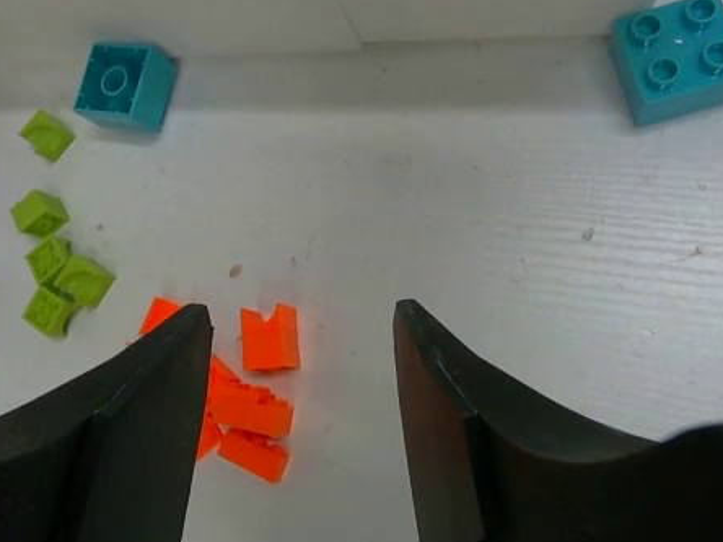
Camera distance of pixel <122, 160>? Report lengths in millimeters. Maybe 276 mm.
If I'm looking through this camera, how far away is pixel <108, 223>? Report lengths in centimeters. Looks like 27.2 cm.
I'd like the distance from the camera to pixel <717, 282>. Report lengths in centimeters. The depth is 20.6 cm.
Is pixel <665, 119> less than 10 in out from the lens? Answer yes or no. Yes.
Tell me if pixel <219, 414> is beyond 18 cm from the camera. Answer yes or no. Yes.
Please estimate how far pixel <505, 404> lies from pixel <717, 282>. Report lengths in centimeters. They're about 15.1 cm apart.
